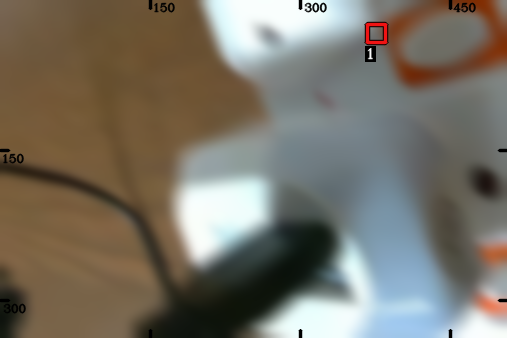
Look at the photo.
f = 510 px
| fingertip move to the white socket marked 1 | 0.028 m to the right; 0.041 m up; 0.034 m forward. |
